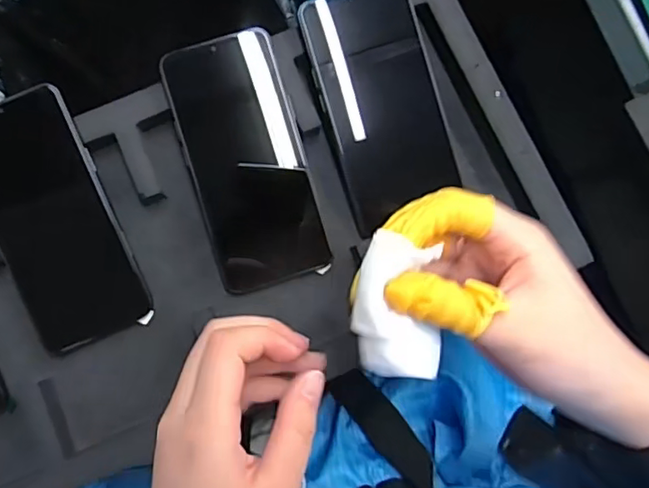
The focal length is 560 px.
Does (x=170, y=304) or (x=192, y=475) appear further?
(x=170, y=304)

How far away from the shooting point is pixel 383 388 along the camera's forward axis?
50.1cm

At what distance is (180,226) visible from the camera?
0.383 meters

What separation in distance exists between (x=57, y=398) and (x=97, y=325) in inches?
2.07

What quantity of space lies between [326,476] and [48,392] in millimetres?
223

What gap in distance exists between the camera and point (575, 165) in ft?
3.934

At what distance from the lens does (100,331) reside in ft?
1.203

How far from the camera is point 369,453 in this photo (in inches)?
18.79

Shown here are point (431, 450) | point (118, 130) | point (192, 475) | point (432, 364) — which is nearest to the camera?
point (192, 475)

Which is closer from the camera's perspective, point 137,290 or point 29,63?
point 137,290

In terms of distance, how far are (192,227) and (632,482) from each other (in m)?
0.282

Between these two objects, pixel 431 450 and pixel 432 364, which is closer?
pixel 432 364

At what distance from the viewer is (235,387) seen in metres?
0.245

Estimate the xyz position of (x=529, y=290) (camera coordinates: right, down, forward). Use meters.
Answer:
(0.085, 0.018, 0.256)

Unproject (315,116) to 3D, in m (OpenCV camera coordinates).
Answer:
(-0.008, -0.088, 0.381)

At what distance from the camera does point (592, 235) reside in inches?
48.53

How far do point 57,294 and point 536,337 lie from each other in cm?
28.7

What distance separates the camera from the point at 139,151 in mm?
361

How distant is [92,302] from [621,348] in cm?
30.1

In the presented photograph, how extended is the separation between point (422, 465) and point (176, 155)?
11.83 inches

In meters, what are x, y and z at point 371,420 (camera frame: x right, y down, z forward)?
(0.036, 0.145, 0.498)

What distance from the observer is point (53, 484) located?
1.126 ft

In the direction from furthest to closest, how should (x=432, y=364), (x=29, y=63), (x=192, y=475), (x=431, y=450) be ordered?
1. (x=29, y=63)
2. (x=431, y=450)
3. (x=432, y=364)
4. (x=192, y=475)
